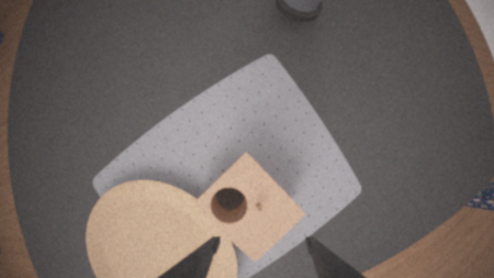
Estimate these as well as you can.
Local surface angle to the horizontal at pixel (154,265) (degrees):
0
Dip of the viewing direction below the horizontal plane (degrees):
82
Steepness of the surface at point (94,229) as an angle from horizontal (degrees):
28
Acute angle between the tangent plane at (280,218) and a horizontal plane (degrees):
0
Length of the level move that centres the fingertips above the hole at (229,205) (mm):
33
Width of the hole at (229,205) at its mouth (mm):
43
